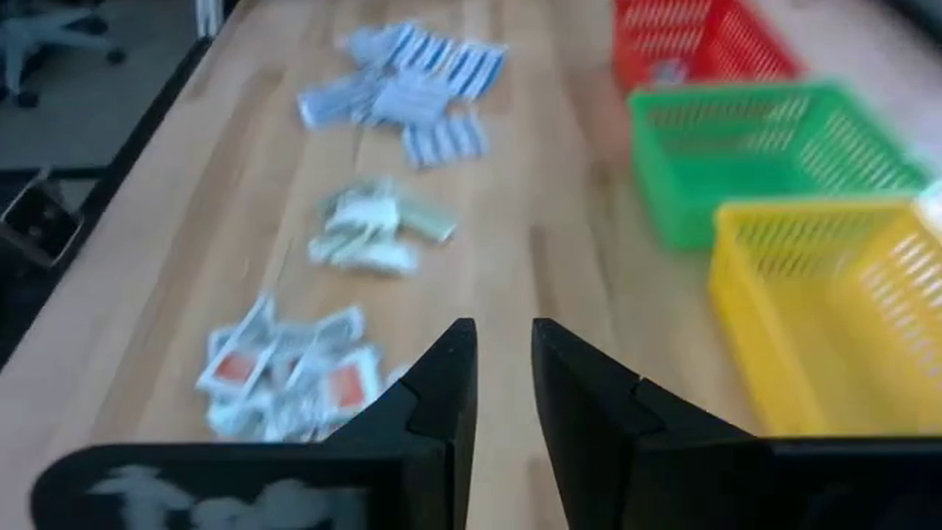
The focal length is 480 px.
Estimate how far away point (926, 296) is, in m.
0.25
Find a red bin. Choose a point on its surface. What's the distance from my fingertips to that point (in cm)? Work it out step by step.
Where the fingertips would meet: at (515, 341), depth ≈ 10.9 cm
Red bin: at (688, 41), depth ≈ 45.5 cm
Ahead = object depth - fingertip depth = 45.5 - 10.9 = 34.6 cm
Right of the fingertips ≈ 19.9 cm
Down from the fingertips ≈ -22.8 cm
Distance = √(ahead² + right² + down²) = √(34.6² + 19.9² + (-22.8)²) = 46.0 cm
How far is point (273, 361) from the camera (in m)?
0.27
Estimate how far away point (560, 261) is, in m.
0.32
